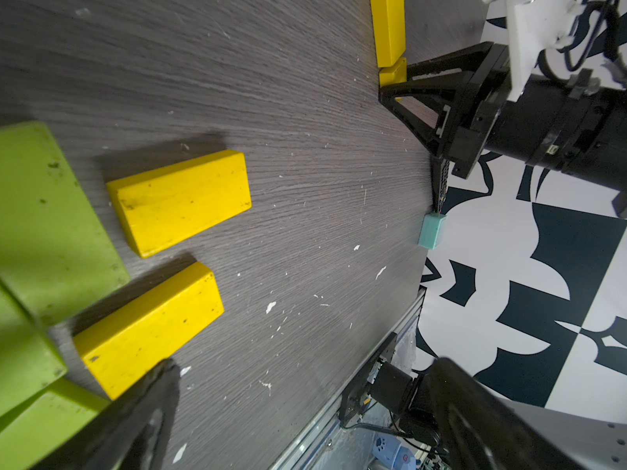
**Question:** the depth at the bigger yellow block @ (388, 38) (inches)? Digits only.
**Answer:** 8.6

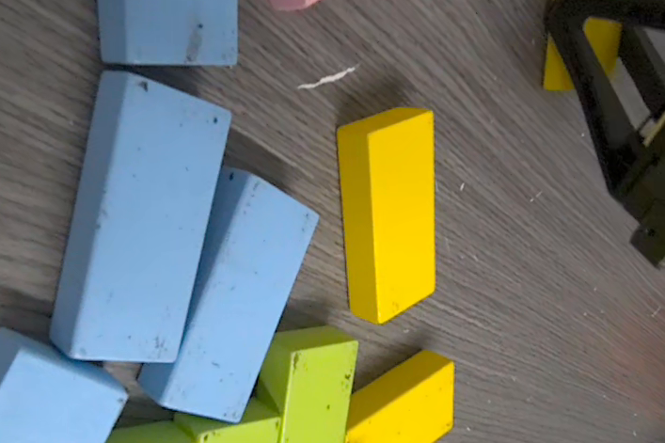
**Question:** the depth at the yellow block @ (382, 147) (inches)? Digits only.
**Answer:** 7.6

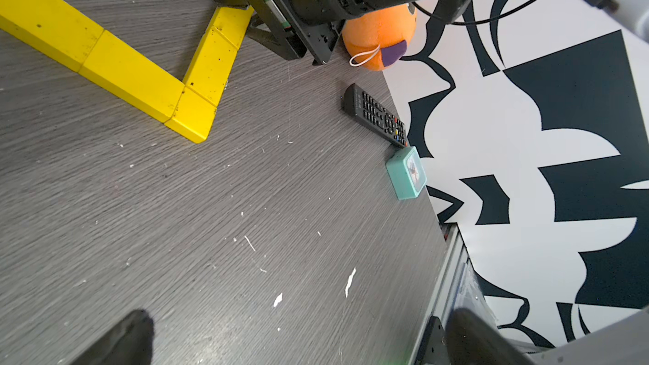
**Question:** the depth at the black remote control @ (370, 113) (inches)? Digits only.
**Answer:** 17.1

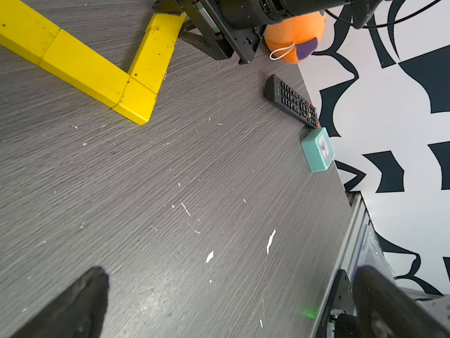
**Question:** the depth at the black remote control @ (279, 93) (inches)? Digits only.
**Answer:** 16.3

